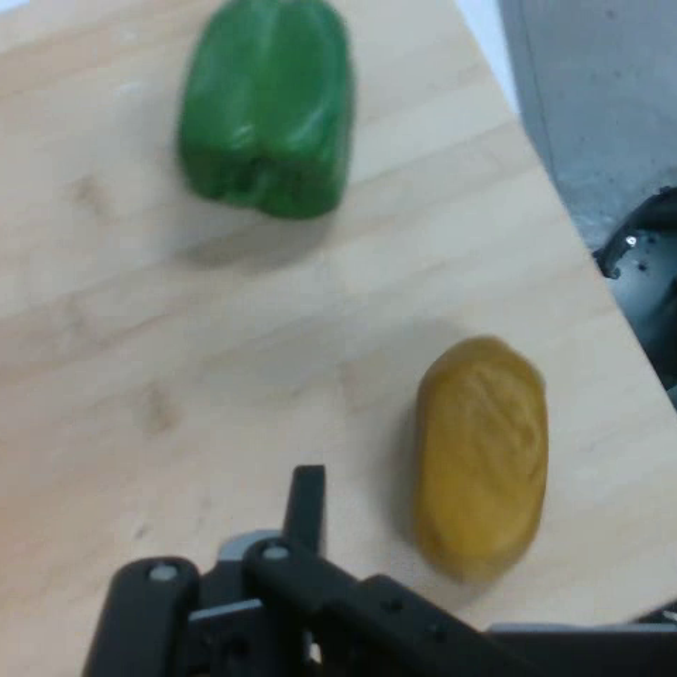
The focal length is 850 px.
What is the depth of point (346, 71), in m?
0.330
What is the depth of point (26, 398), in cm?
34.6
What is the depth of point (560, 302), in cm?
37.0
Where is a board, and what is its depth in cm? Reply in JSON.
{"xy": [86, 367], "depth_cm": 35.0}
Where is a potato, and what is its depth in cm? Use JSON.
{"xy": [481, 456], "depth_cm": 29.5}
